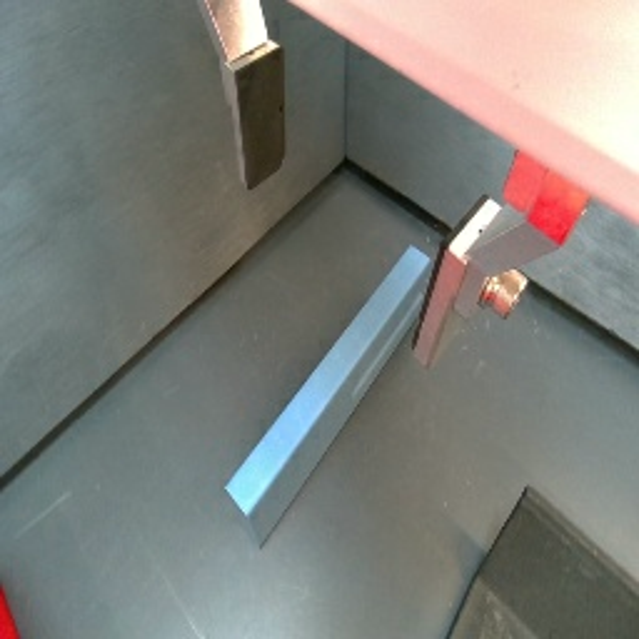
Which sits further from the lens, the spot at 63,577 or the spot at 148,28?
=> Probably the spot at 148,28.
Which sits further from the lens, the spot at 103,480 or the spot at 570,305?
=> Probably the spot at 570,305.
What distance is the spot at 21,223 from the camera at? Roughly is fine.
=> Estimated at 21 cm.
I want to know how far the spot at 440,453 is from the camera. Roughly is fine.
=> It's 22 cm away.
